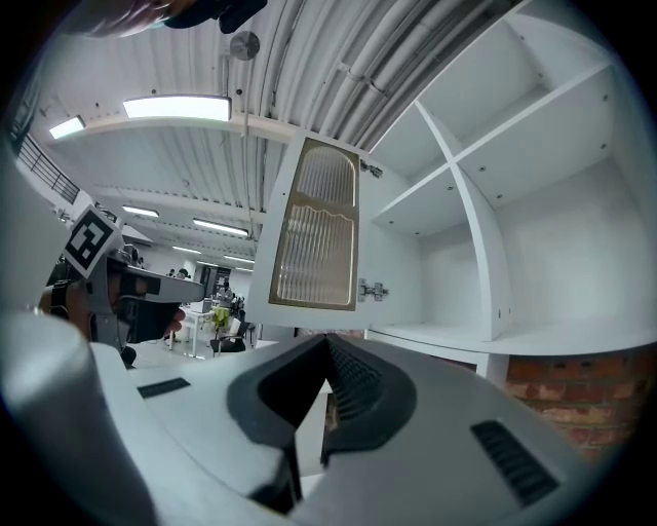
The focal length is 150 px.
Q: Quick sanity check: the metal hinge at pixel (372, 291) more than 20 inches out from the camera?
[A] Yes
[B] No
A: [B]
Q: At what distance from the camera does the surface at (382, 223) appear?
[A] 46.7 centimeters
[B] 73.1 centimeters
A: [A]
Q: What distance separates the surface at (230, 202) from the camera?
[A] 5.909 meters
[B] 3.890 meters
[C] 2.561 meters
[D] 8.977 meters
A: [C]
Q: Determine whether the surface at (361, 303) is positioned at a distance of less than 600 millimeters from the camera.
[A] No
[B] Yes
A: [B]
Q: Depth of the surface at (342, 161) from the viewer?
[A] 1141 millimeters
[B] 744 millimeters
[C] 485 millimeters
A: [C]
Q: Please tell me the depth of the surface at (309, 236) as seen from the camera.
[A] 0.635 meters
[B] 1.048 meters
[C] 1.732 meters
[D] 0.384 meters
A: [D]
